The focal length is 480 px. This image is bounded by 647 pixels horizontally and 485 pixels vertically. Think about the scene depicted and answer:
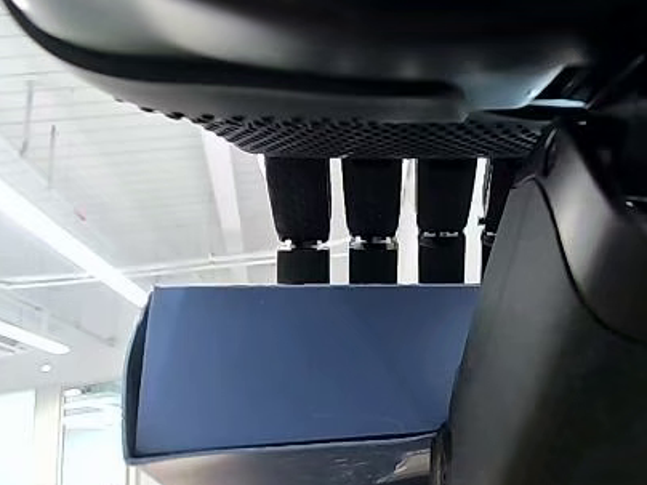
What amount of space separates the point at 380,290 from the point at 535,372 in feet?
0.144

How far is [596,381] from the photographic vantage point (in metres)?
0.057

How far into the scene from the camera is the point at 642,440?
59 millimetres

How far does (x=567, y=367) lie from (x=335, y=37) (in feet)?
0.164

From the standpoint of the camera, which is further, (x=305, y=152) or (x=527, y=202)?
(x=305, y=152)

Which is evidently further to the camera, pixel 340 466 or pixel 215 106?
pixel 340 466

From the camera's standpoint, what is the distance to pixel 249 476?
0.329 feet

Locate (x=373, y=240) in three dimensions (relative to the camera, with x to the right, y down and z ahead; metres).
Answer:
(0.016, 0.000, 0.150)

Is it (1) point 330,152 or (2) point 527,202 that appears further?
(1) point 330,152

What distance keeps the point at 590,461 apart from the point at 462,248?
0.090 m

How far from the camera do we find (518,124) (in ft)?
0.249

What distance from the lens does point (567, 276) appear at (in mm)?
57

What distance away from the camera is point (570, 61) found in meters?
0.054

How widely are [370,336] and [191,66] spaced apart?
0.192ft

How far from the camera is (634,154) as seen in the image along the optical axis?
5.2cm

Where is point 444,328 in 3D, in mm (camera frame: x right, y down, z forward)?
(25, 18, 97)

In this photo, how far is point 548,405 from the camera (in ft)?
0.201

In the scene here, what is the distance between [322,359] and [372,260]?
2.42 inches

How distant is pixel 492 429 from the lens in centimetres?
7.1

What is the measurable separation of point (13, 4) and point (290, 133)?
3.9 cm

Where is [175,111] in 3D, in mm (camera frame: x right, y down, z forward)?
(-20, -18, 71)
